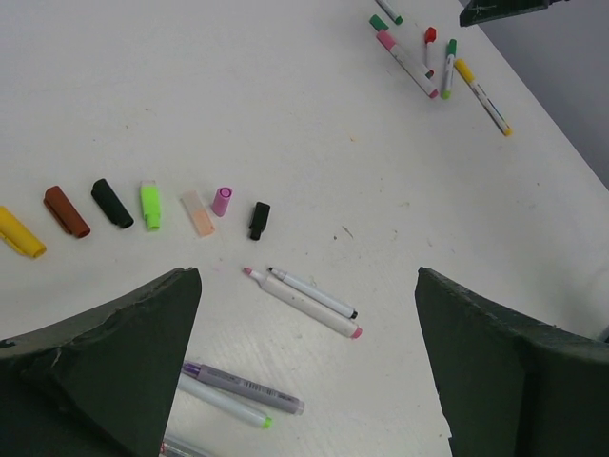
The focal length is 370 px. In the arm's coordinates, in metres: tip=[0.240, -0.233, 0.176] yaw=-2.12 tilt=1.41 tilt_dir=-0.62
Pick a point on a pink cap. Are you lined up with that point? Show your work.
Pink cap: at (225, 192)
Where the gripper would land if it went straight down: (226, 352)
Gap right in the image ≈ -0.021 m
Gap up in the image ≈ 0.116 m
Image right, in the arm's axes = (cos(yaw), sin(yaw)) = (cos(-2.12), sin(-2.12)) = (-0.522, -0.853)
Image up, in the arm's axes = (-sin(yaw), cos(yaw)) = (0.853, -0.522)
Move = gap right × image right + gap up × image up = -0.021 × (-0.522, -0.853) + 0.116 × (0.853, -0.522) = (0.110, -0.043) m
Goal = tip + move = (0.240, -0.233) + (0.110, -0.043) = (0.350, -0.276) m
Distance to move = √(0.110² + (-0.043)²) = 0.118 m
Lined up (within 0.02 m)? 0.118 ≥ 0.02, so no
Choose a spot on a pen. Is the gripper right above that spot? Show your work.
Pen: at (299, 285)
Where the gripper would land if it went straight down: (226, 352)
Gap right in the image ≈ 0.053 m
Gap up in the image ≈ 0.058 m
Image right, in the arm's axes = (cos(yaw), sin(yaw)) = (cos(-2.12), sin(-2.12)) = (-0.522, -0.853)
Image up, in the arm's axes = (-sin(yaw), cos(yaw)) = (0.853, -0.522)
Move = gap right × image right + gap up × image up = 0.053 × (-0.522, -0.853) + 0.058 × (0.853, -0.522) = (0.022, -0.075) m
Goal = tip + move = (0.240, -0.233) + (0.022, -0.075) = (0.262, -0.308) m
Distance to move = √(0.022² + (-0.075)²) = 0.078 m
Lined up (within 0.02 m)? 0.078 ≥ 0.02, so no
